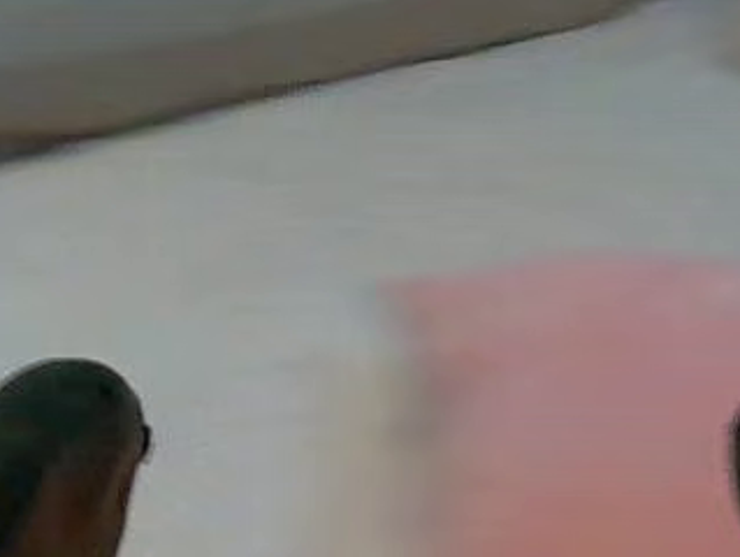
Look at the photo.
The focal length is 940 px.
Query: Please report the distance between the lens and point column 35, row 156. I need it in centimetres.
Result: It's roughly 90.8 centimetres from the lens.
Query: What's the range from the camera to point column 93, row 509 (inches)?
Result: Its depth is about 3.3 inches.
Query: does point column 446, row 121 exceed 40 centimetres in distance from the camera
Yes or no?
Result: Yes.
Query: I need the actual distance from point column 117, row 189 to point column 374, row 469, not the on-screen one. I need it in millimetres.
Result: Around 478 millimetres.
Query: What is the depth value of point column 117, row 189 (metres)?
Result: That's 0.865 metres.
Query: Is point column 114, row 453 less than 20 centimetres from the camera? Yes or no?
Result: Yes.
